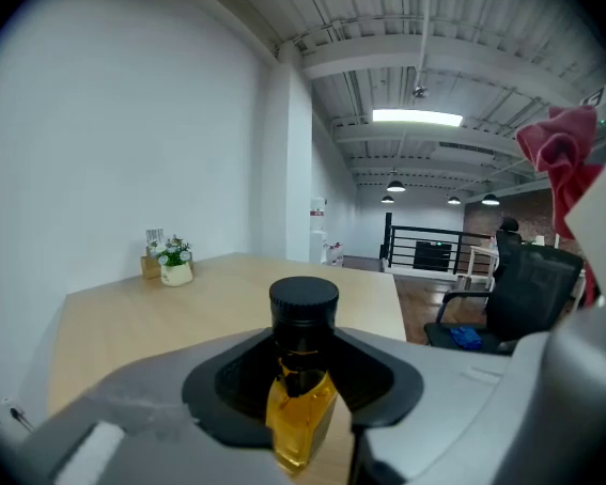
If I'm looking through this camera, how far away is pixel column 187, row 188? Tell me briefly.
I'd say 72.7 cm.
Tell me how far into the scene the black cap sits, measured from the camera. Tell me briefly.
It's 8.5 cm away.
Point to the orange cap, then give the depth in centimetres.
I don't see the orange cap anywhere in the frame.
